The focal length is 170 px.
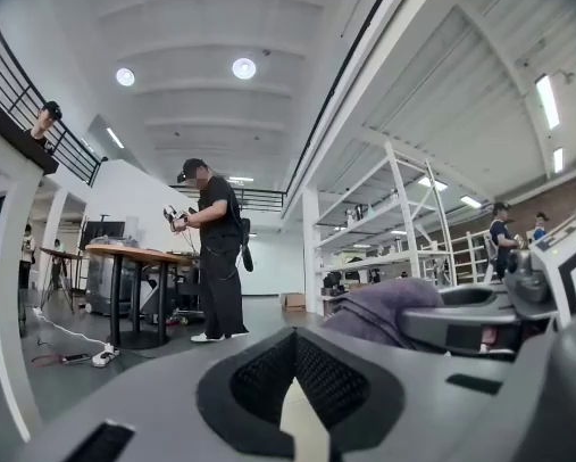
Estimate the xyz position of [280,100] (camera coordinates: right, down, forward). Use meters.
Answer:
(-0.256, -3.962, 4.553)

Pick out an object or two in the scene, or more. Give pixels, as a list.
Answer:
- bin (300, 432)

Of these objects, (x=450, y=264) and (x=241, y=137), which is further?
(x=241, y=137)

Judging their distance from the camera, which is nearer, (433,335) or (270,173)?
(433,335)

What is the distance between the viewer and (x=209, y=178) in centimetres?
146.6

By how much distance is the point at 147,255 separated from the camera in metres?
1.029

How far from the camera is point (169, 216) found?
1286mm

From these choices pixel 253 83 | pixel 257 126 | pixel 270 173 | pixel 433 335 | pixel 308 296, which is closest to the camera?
pixel 433 335

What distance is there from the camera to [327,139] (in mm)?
2275

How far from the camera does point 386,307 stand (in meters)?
0.136

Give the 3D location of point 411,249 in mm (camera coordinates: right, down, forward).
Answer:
(871, 123, 1042)

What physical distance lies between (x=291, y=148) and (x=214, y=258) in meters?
6.068

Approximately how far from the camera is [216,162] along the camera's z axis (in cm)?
693.2

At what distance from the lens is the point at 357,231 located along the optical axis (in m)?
2.048

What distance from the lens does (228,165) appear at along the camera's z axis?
719.0 cm

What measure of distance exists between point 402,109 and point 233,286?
282.9 cm

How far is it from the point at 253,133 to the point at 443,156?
222.80 inches

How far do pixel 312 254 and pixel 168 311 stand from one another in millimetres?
2288
